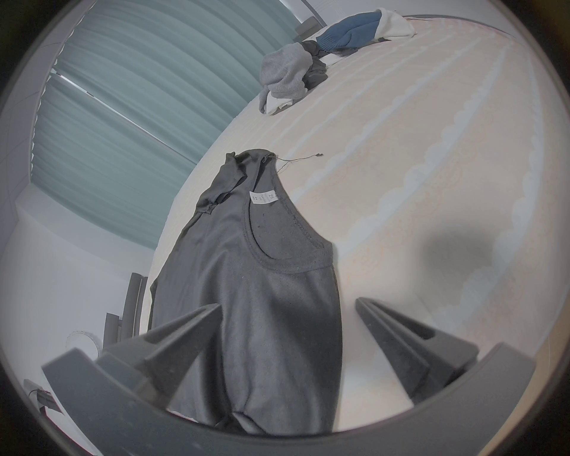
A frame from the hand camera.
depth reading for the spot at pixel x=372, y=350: 2.6 inches
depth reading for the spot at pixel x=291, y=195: 6.4 inches
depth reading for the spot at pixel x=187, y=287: 9.3 inches
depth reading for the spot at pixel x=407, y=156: 3.7 inches
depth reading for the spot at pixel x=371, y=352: 2.6 inches
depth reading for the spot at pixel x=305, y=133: 7.9 inches
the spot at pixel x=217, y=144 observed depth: 32.3 inches
